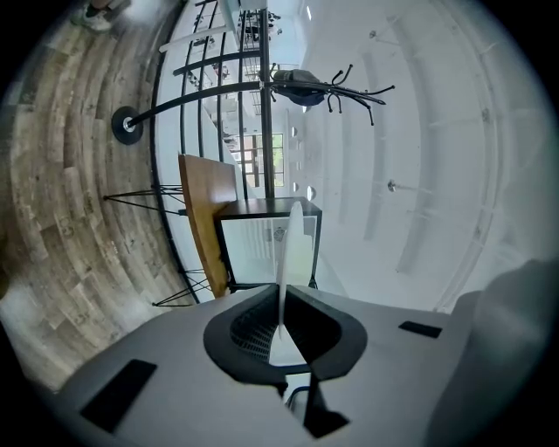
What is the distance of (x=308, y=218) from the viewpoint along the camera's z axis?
72.7 cm

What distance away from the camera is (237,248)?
768mm

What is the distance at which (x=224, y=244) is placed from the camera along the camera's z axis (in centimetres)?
75.1

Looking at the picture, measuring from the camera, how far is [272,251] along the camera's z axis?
2.597 feet

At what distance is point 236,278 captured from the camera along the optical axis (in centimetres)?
85.5

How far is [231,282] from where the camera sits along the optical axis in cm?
85.6

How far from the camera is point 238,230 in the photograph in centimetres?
72.1

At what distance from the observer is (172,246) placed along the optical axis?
130.4cm
